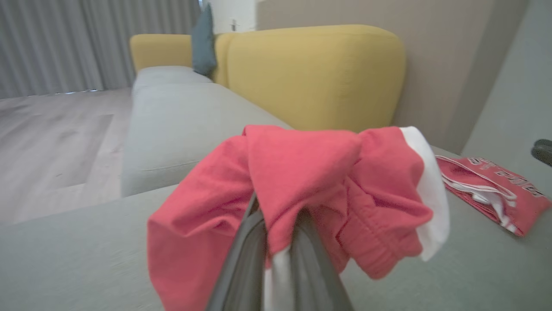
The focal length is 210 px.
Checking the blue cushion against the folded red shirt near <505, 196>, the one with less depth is the folded red shirt.
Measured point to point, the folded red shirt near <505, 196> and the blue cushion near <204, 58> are 1.86 metres apart.
